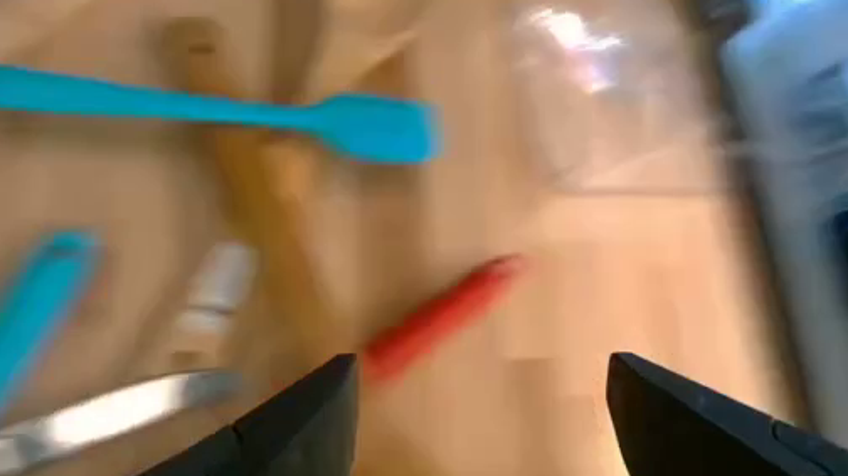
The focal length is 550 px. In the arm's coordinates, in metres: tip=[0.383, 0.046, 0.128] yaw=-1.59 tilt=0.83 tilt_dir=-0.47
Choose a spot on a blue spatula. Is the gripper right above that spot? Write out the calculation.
Blue spatula: at (381, 128)
Where the gripper would land: (316, 435)
Gap right in the image ≈ 0.013 m
Gap up in the image ≈ 0.143 m
Image right, in the arm's axes = (cos(yaw), sin(yaw)) = (cos(-1.59), sin(-1.59)) = (-0.019, -1.000)
Image up, in the arm's axes = (-sin(yaw), cos(yaw)) = (1.000, -0.019)
Move = gap right × image right + gap up × image up = 0.013 × (-0.019, -1.000) + 0.143 × (1.000, -0.019) = (0.143, -0.016) m
New position = tip + move = (0.383, 0.046) + (0.143, -0.016) = (0.526, 0.030) m
Distance to move = √(0.143² + (-0.016)²) = 0.144 m
Lined up (within 0.02 m)? 0.144 ≥ 0.02, so no
